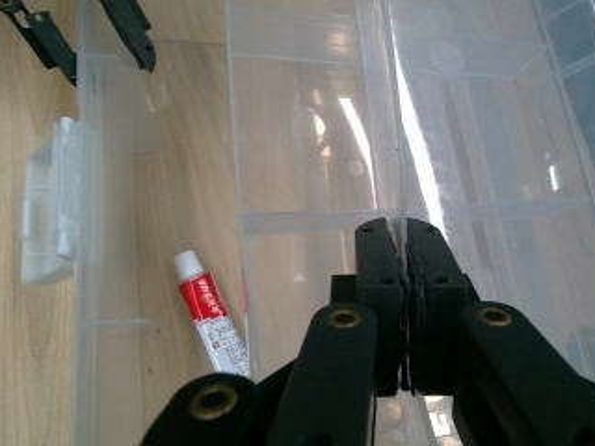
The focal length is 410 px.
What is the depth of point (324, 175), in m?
0.312
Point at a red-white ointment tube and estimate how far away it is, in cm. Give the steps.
Location: (222, 341)
Edges: (196, 322), (224, 309)
Span in the image = √((224 - 196)² + (322 - 309)²) = 31 px
Real span ≈ 1.8 cm
Depth = focal length × real span / span in the image = 410 × 1.8 / 31 = 23.8 cm
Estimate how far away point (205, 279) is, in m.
0.247
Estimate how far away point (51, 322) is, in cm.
23.6
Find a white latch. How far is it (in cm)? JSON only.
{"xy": [58, 158], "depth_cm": 16.9}
